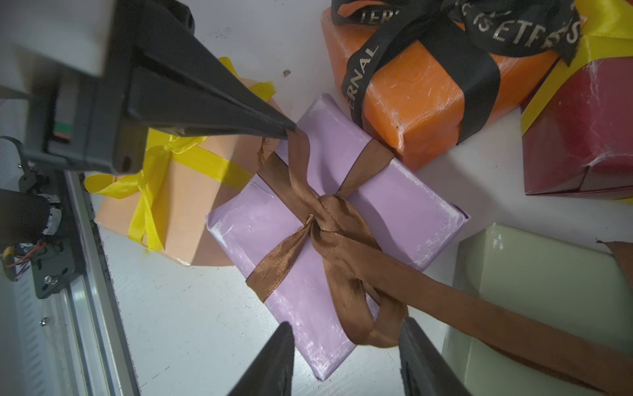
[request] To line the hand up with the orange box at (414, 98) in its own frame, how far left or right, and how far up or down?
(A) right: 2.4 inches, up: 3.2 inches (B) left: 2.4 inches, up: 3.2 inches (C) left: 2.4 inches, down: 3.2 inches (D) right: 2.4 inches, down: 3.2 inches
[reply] (A)
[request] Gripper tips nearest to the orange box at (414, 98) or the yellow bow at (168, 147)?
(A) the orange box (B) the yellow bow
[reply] (A)
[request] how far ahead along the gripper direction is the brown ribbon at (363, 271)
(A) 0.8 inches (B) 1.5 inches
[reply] (B)
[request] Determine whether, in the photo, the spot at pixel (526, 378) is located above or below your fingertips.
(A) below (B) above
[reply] (A)
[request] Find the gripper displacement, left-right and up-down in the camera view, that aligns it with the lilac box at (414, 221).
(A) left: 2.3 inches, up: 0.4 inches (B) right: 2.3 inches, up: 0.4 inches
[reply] (B)
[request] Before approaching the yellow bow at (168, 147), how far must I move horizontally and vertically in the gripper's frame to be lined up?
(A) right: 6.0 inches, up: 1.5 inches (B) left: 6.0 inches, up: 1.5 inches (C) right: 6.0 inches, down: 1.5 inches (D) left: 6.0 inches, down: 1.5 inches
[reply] (B)
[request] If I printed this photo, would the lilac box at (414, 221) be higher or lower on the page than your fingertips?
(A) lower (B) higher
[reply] (B)
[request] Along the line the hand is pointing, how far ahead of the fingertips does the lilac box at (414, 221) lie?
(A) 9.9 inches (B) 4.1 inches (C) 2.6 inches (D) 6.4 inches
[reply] (C)
